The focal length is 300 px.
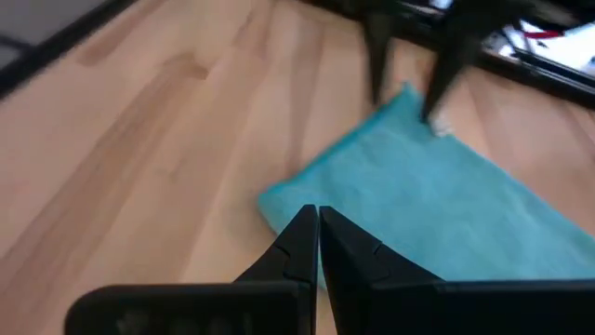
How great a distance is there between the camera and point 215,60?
263mm

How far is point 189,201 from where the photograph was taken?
6.84 inches

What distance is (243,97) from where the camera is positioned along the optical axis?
0.24m

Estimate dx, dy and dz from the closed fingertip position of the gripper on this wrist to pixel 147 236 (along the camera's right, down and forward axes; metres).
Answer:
(-0.086, 0.017, 0.046)

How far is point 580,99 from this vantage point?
1.402 ft

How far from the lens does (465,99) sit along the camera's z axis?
0.35 meters

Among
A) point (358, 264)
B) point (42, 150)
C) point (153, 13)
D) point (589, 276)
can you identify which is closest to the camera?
point (358, 264)

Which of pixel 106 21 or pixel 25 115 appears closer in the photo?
pixel 25 115

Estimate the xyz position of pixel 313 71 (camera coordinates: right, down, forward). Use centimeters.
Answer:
(1.8, -9.4, 29.6)

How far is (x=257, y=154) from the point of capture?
0.685 ft

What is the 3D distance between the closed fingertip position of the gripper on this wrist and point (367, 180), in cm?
11.9

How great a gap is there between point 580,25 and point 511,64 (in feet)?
0.89

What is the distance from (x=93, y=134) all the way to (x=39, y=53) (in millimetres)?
87

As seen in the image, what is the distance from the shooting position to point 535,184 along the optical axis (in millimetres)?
281

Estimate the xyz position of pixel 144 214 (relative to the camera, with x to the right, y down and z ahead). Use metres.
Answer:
(-0.081, 0.025, 0.162)

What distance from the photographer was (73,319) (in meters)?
0.04

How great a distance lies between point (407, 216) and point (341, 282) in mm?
149

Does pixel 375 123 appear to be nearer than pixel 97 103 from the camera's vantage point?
No

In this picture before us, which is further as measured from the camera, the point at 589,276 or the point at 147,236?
the point at 589,276

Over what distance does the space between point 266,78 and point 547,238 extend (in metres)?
0.26

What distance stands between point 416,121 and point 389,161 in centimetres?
7.2

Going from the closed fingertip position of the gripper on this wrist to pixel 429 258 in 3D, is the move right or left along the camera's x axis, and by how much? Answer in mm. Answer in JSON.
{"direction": "right", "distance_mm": 76}

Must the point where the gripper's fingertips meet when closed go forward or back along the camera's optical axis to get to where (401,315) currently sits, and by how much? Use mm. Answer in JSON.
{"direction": "back", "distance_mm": 64}

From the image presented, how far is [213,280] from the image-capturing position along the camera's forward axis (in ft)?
0.50

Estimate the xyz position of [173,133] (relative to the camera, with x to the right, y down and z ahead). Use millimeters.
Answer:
(-80, -23, 200)

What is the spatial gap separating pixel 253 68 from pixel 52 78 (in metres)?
0.15

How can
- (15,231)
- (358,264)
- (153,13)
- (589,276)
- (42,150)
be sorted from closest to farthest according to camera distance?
1. (358,264)
2. (15,231)
3. (42,150)
4. (589,276)
5. (153,13)
